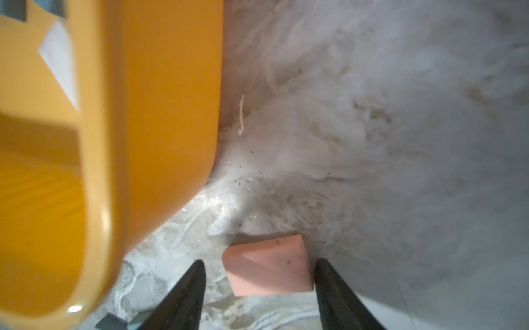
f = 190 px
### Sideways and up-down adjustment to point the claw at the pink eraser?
0.3 cm right; 0.1 cm up

